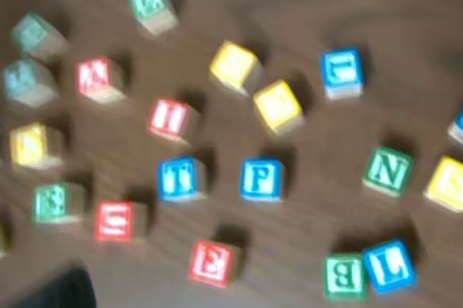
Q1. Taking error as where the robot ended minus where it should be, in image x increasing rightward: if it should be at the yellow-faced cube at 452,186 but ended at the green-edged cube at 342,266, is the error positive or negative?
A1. negative

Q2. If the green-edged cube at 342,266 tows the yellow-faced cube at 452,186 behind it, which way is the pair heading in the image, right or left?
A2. left

